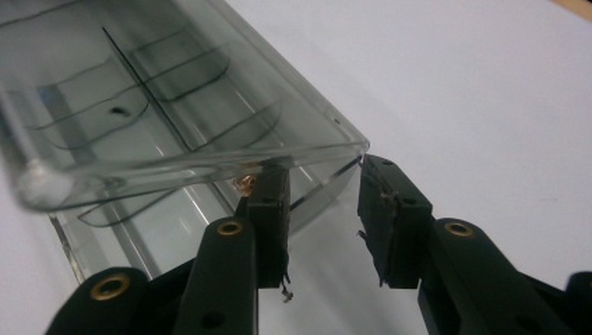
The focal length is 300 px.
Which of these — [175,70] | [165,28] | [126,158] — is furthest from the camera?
[165,28]

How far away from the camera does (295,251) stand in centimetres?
16.3

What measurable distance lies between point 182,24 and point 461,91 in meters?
0.22

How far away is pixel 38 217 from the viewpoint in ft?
0.54

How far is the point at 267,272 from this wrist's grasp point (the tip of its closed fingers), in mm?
42

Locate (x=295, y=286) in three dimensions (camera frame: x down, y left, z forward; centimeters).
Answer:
(6.1, 0.0, 15.5)

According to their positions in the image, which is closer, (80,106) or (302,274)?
(302,274)

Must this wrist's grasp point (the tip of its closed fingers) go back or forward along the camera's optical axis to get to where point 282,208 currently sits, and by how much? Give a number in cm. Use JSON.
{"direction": "back", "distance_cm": 3.1}

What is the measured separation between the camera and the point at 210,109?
0.20m

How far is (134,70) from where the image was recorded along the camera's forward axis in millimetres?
214

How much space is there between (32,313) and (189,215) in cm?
8.2

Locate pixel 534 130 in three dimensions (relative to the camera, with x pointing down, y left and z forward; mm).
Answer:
(-26, -169, 213)

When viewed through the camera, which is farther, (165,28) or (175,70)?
(165,28)

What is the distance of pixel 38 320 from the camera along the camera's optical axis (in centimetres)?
14.2

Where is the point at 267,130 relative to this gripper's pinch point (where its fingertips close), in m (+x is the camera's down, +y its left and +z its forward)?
(-0.030, 0.027, 0.084)

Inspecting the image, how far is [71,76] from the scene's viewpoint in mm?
209

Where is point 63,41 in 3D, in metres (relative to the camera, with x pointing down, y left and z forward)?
(-0.094, 0.173, 0.225)

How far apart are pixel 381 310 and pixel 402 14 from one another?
241mm

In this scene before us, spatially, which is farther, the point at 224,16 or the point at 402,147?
the point at 224,16

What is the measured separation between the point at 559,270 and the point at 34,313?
0.27 m

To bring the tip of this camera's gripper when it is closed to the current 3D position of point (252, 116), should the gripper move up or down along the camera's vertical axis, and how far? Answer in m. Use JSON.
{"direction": "up", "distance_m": 0.040}

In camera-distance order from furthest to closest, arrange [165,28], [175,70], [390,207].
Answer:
[165,28]
[175,70]
[390,207]

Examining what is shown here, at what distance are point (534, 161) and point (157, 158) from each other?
242mm

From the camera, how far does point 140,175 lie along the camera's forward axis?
173mm

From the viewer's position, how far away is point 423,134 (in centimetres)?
20.5

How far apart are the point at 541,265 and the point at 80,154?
0.27 m

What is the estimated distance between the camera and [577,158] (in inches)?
8.05
